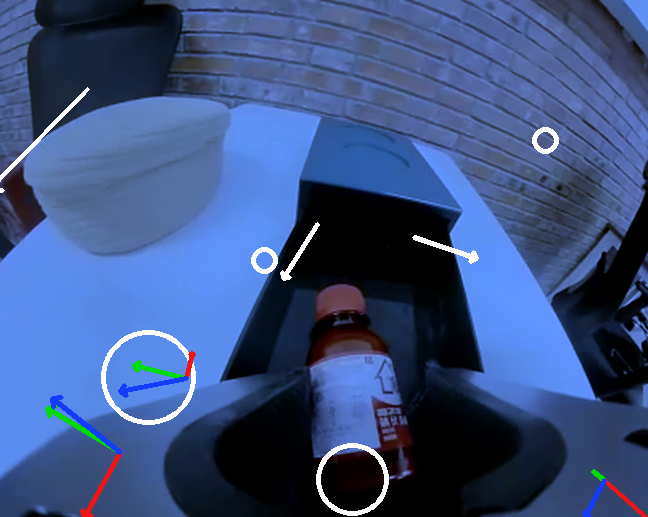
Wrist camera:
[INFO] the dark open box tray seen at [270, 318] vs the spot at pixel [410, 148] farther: The spot at pixel [410, 148]
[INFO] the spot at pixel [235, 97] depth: 618 millimetres
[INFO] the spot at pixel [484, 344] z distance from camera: 177 millimetres
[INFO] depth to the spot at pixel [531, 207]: 753 millimetres
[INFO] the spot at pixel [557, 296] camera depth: 718 millimetres
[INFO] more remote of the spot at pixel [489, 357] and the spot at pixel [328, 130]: The spot at pixel [328, 130]
